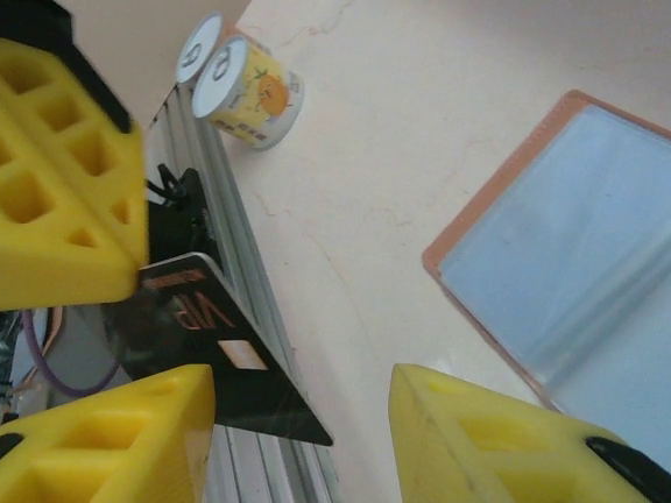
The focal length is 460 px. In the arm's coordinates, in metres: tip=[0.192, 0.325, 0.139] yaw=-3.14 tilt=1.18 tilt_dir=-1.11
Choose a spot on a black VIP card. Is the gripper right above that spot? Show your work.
Black VIP card: at (228, 352)
Going straight down, the gripper lands at: (549, 429)
Offset right in the image ≈ -0.017 m
Offset up in the image ≈ 0.009 m
Image right, in the arm's axes = (cos(yaw), sin(yaw)) = (cos(-3.14), sin(-3.14)) = (-1.000, -0.002)
Image up, in the arm's axes = (-sin(yaw), cos(yaw)) = (0.002, -1.000)
Move = offset right · image right + offset up · image up = -0.017 · (-1.000, -0.002) + 0.009 · (0.002, -1.000) = (0.017, -0.009) m
New position = tip + move = (0.192, 0.325) + (0.017, -0.009) = (0.209, 0.316) m
Length of the move = √(0.017² + (-0.009)²) = 0.019 m
Lined up (within 0.02 m)? 0.019 < 0.02, so yes
